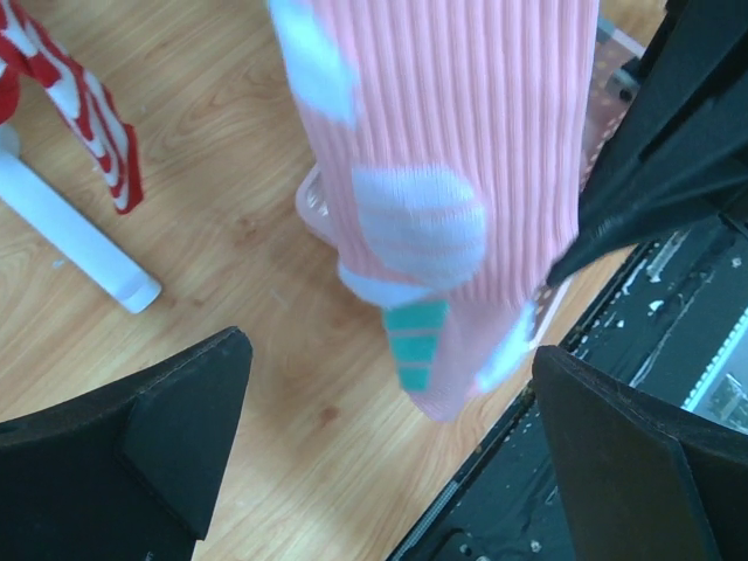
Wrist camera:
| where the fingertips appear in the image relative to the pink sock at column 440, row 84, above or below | below |
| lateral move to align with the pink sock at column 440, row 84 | 1.4 centimetres to the right |
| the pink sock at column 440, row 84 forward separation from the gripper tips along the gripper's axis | 4.6 centimetres |
